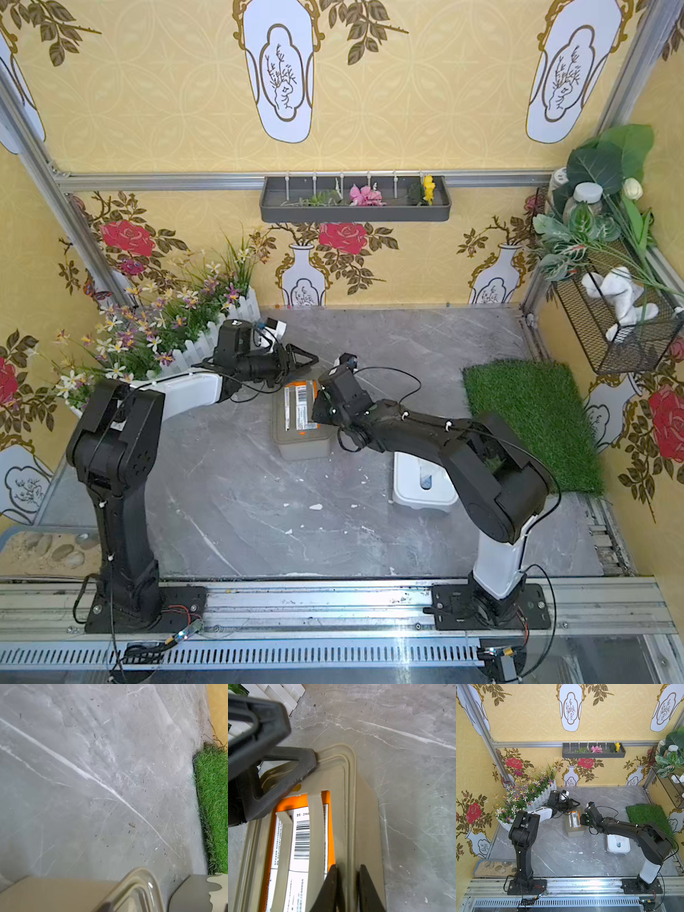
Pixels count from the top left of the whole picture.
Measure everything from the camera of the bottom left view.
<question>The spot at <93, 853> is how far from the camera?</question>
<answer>9in</answer>
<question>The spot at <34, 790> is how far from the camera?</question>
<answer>7in</answer>
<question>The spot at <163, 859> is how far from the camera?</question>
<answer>13in</answer>
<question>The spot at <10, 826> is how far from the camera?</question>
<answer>7in</answer>
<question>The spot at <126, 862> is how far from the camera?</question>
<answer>10in</answer>
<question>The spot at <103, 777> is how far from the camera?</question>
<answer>10in</answer>
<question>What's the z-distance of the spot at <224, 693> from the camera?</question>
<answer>24in</answer>
